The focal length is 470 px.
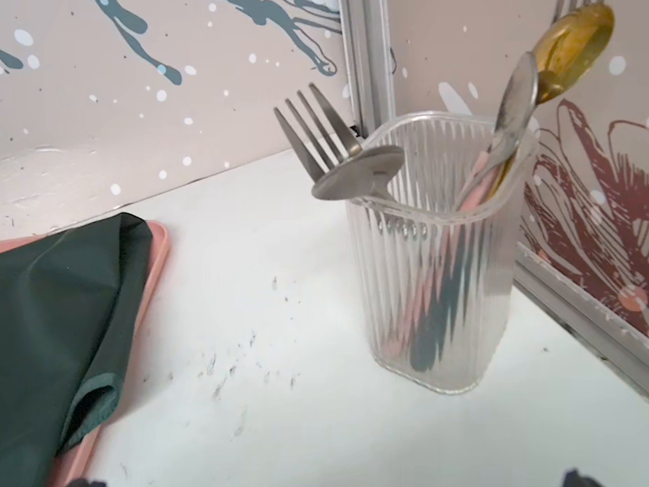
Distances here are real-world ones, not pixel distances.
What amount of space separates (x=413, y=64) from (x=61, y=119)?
1.177 feet

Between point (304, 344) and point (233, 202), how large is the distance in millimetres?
190

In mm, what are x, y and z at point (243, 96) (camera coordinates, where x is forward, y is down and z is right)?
(528, -156, -91)

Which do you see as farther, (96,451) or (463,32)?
(463,32)

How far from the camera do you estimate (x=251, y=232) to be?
1.323ft

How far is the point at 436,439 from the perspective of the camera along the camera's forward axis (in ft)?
0.78

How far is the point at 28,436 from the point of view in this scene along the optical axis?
25.3cm

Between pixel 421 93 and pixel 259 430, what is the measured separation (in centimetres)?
34.9

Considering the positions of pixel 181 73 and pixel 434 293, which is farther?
pixel 181 73

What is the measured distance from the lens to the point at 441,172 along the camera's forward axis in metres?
0.27

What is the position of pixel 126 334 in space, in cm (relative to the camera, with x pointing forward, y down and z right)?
(28.9, 5.1, -12.1)

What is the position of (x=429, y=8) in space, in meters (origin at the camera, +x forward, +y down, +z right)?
(0.414, -0.195, 0.094)

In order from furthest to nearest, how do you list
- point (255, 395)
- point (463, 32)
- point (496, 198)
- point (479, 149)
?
point (463, 32) → point (255, 395) → point (479, 149) → point (496, 198)

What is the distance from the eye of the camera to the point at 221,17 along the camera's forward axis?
488 mm

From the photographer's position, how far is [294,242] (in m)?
0.38

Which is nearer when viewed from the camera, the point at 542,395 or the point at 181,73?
the point at 542,395

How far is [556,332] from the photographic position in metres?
0.27

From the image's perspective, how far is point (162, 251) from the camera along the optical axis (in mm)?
391

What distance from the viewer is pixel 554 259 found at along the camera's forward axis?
373 millimetres

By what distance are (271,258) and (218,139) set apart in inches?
8.62

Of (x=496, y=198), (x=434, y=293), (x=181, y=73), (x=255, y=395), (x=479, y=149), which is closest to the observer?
(x=496, y=198)

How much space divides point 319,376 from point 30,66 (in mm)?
397

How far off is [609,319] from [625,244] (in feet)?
0.18
